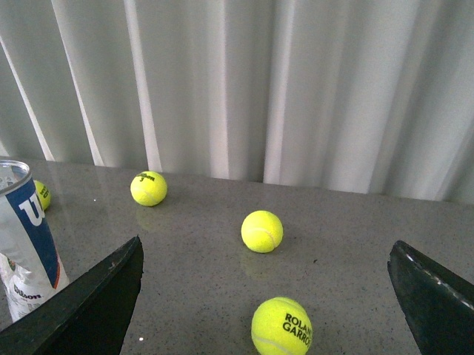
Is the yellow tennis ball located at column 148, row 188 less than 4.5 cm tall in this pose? Nope.
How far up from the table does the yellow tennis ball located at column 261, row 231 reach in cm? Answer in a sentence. I'd say 6.4 cm.
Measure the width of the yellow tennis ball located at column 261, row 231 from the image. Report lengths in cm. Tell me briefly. Roughly 6.4 cm.
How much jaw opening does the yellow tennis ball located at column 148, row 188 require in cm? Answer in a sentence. I'd estimate 6.7 cm.
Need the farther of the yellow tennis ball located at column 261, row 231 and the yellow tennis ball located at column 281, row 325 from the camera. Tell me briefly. Probably the yellow tennis ball located at column 261, row 231.
